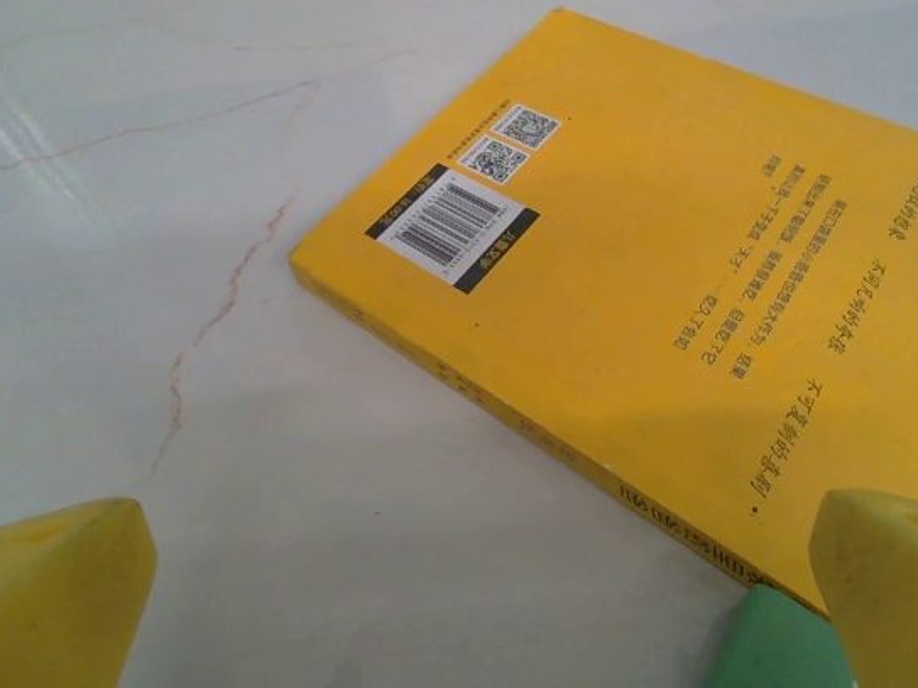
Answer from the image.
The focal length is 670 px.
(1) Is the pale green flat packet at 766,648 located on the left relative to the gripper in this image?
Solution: no
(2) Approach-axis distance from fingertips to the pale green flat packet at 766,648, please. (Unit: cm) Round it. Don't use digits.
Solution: one centimetre
